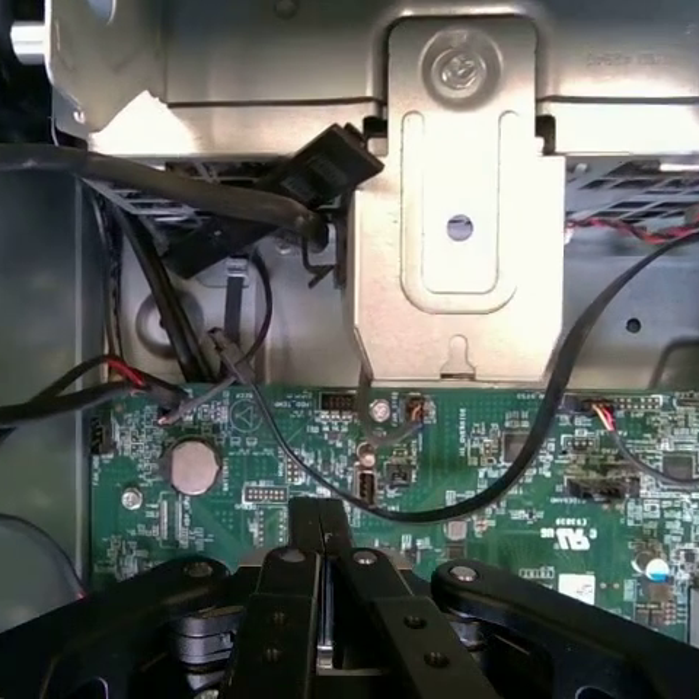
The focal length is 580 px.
Query: What's the actual width across the round silver coin battery?
Result: 22 millimetres.
Query: Of the round silver coin battery and the pale stamped metal bracket, which lies nearer to the camera?
Result: The pale stamped metal bracket.
